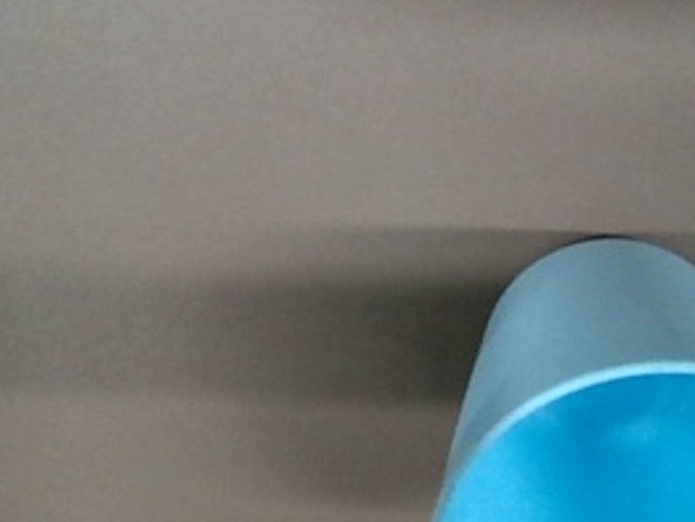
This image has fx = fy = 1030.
the depth at the point at (43,123) in cm? Round it.
=> around 24 cm
how far away is the point at (555,210) from the camera in this shot
In cm, please. Round it.
=> around 23 cm
From this vantage point, how far off is the point at (346,19) in cm? Round it.
=> around 22 cm
How far from the camera would you say the point at (258,192) is in cm? Round it.
=> around 24 cm
How far is the point at (94,268) from me, looking through this camera in cm? Round it.
=> around 25 cm
Is the point at (537,102) more than 10 cm from where the picture was taken? Reply YES or NO.
=> YES
i need the depth for the point at (364,62)
In cm, please. Round it.
=> around 23 cm
Let me check the distance from the point at (346,19) to the point at (364,62). In cm, please. Round it.
=> around 1 cm
